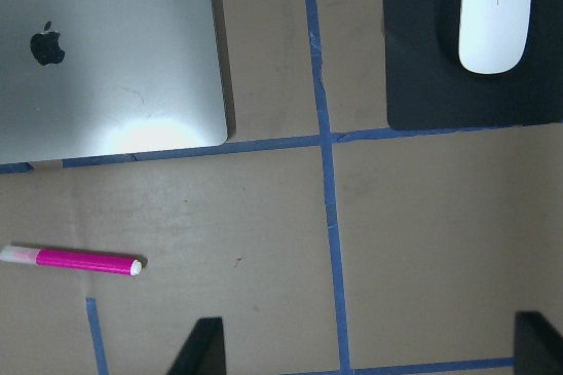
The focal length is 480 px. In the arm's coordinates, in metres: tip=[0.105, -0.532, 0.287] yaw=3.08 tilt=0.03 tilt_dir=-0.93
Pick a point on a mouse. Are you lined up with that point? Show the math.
Mouse: at (494, 3)
Going straight down, the gripper lands at: (350, 186)
Offset right in the image ≈ 0.125 m
Offset up in the image ≈ 0.158 m
Image right, in the arm's axes = (cos(yaw), sin(yaw)) = (cos(3.08), sin(3.08)) = (-0.998, 0.062)
Image up, in the arm's axes = (-sin(yaw), cos(yaw)) = (-0.062, -0.998)
Move = offset right × image right + offset up × image up = 0.125 × (-0.998, 0.062) + 0.158 × (-0.062, -0.998) = (-0.135, -0.150) m
Goal = tip + move = (0.105, -0.532) + (-0.135, -0.150) = (-0.030, -0.682) m
Length of the move = √((-0.135)² + (-0.150)²) = 0.202 m
Lined up (within 0.02 m)? 0.202 ≥ 0.02, so no
